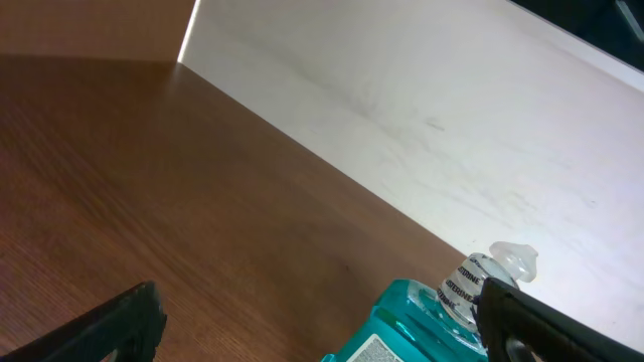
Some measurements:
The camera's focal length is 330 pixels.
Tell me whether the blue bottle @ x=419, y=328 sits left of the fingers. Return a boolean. false
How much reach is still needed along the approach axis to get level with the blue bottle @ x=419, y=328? 62 mm
